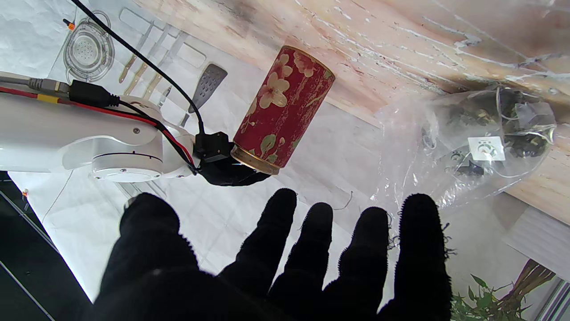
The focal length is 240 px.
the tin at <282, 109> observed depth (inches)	13
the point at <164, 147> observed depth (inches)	13
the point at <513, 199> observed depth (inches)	19
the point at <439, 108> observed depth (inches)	8
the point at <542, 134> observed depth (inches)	6
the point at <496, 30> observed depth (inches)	5
